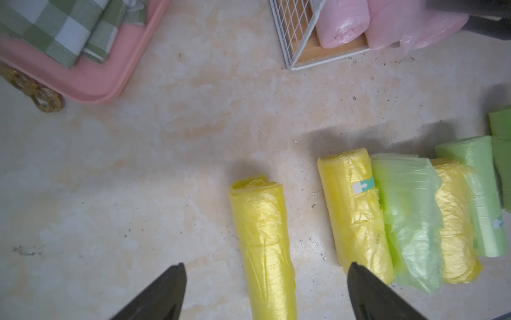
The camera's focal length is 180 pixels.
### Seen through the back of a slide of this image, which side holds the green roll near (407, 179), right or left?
Left

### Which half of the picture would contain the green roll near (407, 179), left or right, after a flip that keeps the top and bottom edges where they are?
Left

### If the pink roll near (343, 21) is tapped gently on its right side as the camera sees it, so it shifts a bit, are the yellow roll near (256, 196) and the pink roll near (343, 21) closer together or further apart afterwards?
Closer together

